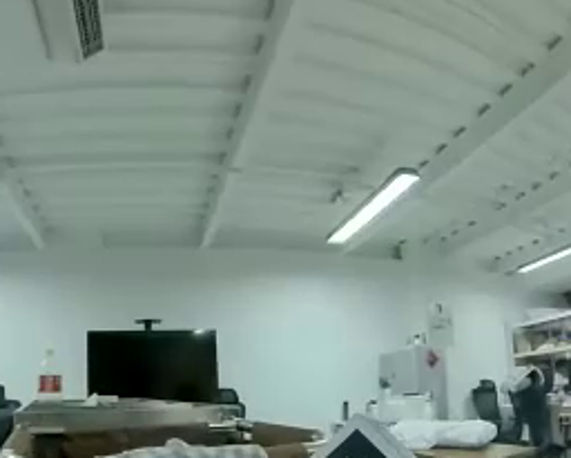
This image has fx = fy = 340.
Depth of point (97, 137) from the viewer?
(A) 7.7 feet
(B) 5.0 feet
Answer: A
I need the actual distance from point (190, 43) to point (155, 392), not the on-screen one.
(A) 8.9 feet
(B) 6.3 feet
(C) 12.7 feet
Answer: A
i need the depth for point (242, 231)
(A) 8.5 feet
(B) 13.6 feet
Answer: B
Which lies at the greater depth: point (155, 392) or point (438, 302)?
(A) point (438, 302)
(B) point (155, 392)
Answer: A
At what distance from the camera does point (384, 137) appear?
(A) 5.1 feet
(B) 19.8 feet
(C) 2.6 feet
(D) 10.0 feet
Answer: D
